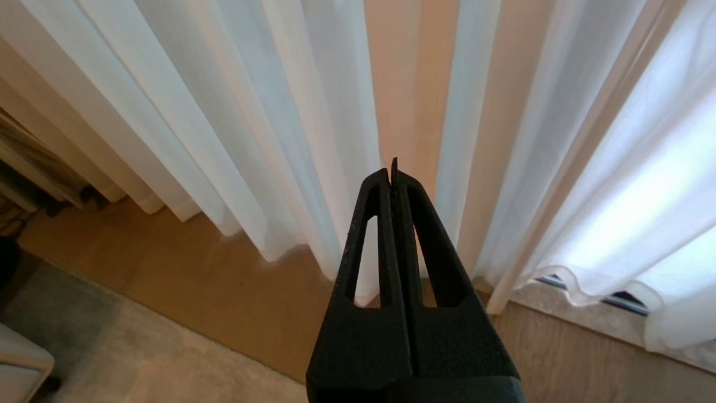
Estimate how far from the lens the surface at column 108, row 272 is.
The depth is 126.9 cm.
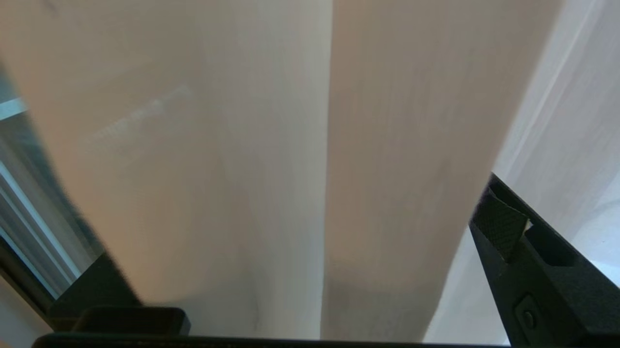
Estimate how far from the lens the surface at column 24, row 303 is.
The depth is 81.6 cm.
